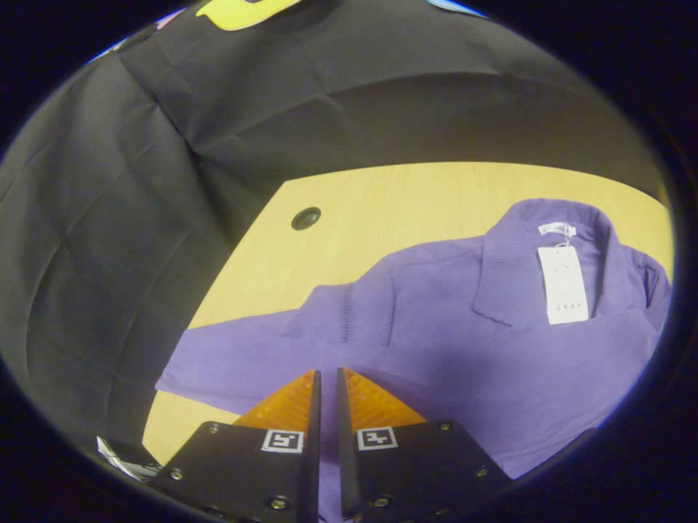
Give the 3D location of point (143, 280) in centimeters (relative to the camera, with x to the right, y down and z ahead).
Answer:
(-65.2, 6.6, 52.7)

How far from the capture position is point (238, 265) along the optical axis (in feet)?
1.110

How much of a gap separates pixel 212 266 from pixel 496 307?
32.69 inches

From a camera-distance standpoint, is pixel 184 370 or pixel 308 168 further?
pixel 308 168

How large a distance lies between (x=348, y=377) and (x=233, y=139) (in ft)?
1.986

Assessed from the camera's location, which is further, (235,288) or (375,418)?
(235,288)

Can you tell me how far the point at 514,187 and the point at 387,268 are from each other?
0.805 feet

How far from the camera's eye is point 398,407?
0.305ft

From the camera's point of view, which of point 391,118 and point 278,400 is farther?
point 391,118

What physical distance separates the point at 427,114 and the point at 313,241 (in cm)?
29.0

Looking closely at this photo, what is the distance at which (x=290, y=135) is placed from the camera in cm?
40.4

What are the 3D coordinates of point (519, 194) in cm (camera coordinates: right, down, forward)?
(24.2, -10.7, 25.0)

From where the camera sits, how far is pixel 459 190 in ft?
0.960

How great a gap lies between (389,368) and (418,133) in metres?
0.376

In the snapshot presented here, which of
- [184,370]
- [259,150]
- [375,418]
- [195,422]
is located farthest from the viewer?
[259,150]

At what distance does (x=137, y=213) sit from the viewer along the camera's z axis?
0.489 meters

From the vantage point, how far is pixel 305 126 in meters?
0.377

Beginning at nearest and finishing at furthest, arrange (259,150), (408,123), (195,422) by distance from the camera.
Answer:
(195,422), (408,123), (259,150)

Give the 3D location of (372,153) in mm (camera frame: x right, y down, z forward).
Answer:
(47, -225, 386)

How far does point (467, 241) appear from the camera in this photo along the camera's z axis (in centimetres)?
21.5

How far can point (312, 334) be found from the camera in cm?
20.6

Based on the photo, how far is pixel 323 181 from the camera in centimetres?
43.1

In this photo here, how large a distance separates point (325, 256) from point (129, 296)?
70.3 centimetres
